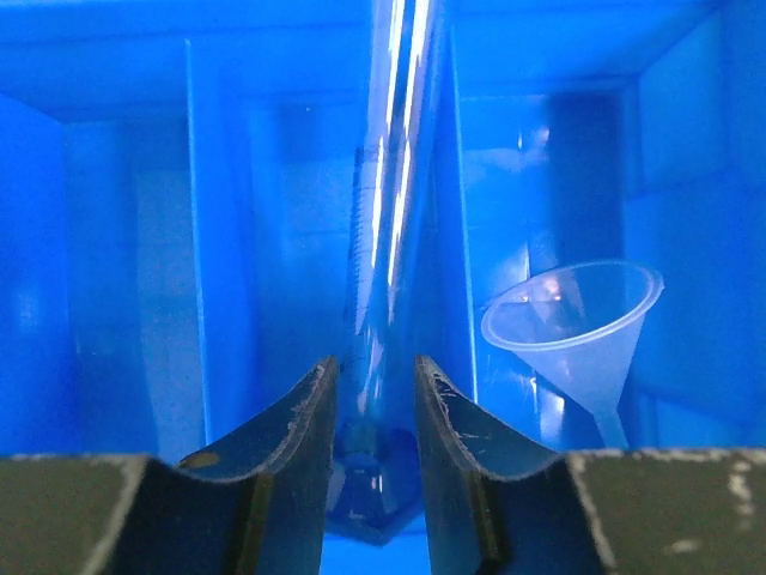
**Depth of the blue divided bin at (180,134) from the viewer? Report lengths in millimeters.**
194 millimeters from the camera.

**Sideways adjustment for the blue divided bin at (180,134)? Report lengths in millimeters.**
84 millimeters to the left.

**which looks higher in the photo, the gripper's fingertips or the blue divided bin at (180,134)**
In the photo, the blue divided bin at (180,134) appears higher than the gripper's fingertips.

